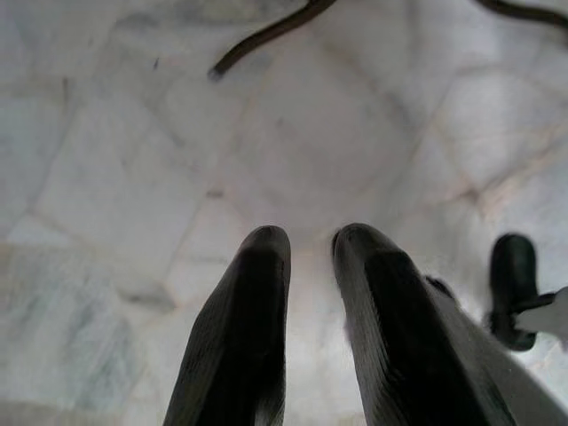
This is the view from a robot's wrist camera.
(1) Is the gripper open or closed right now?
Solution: It is open, with a gap between the two fingertips.
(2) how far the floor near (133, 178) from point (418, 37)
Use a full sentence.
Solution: Going straight from the floor near (133, 178) to point (418, 37) covers 62.0 cm.
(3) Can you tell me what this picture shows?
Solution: Two dark gripper fingers point over a pale, veined marble surface, with dark cable-like pieces at the top and a black object at the right.
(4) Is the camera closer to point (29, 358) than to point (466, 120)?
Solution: no
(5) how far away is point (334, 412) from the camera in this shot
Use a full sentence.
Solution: The range from the camera to point (334, 412) is 66.1 cm.
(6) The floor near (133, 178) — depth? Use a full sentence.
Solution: The distance from the camera to the floor near (133, 178) is 74.7 cm.
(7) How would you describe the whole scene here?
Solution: The view looks down on a pale marble surface with grey and brownish veins. Two dark gripper fingers reach in from the bottom, and two dark, curved cable-like pieces come in at the top edge. At the right there is a rounded black object next to something light grey, all slightly blurry.
